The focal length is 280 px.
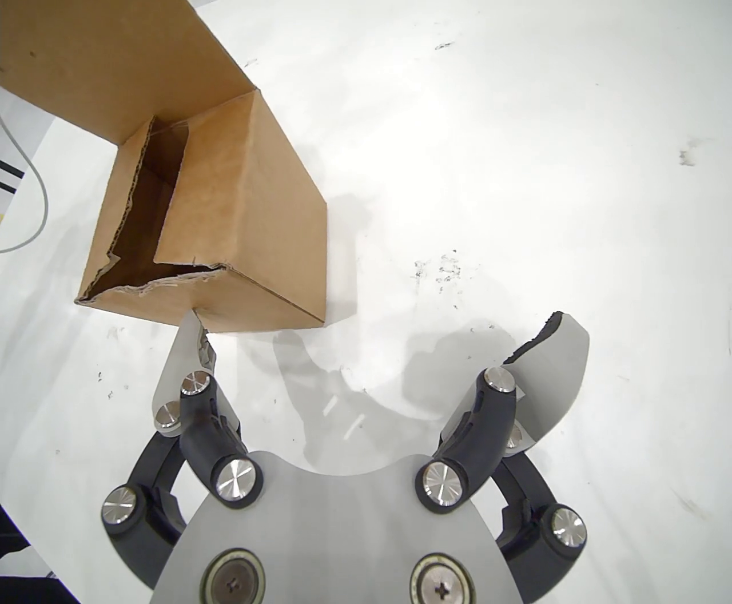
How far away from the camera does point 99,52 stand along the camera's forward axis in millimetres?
79

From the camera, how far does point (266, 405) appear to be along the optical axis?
0.151 meters

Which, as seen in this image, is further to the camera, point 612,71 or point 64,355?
point 64,355

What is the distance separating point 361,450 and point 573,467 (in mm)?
90

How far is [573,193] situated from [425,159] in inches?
3.11

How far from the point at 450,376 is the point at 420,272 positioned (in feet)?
0.174

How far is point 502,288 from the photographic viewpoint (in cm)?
12.6

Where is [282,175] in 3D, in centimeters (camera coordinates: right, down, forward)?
(-2.8, -5.1, 11.7)

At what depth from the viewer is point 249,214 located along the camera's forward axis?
9.3cm

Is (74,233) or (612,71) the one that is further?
(74,233)

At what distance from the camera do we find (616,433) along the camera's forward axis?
98mm

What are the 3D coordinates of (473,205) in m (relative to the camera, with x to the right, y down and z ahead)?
(0.066, -0.048, 0.141)

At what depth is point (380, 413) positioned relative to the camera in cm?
13.1

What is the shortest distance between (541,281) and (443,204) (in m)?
0.063

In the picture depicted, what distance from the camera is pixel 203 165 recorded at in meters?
0.101

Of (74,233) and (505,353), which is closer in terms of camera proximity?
(505,353)

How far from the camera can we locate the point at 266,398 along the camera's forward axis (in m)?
0.152
